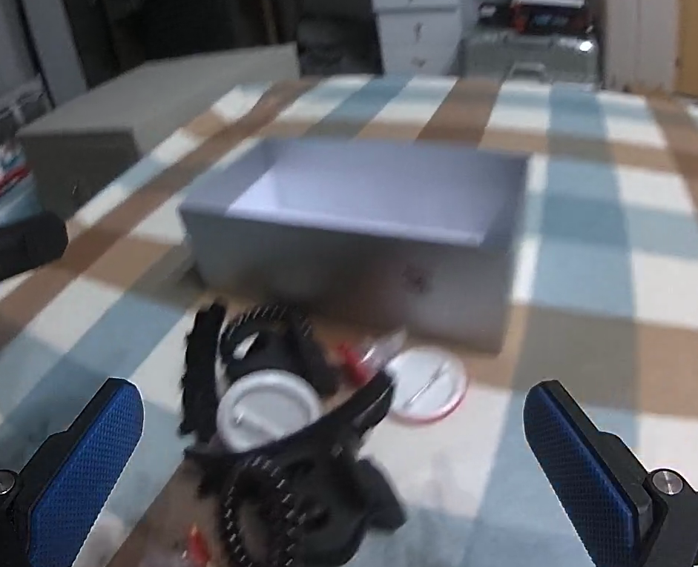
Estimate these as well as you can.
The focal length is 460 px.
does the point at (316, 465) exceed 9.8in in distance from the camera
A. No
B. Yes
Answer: A.
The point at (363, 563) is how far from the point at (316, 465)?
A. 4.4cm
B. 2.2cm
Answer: A.
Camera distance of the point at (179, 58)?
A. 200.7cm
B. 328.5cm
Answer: A.
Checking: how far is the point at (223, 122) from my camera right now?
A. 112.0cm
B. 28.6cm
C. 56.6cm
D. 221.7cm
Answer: C.
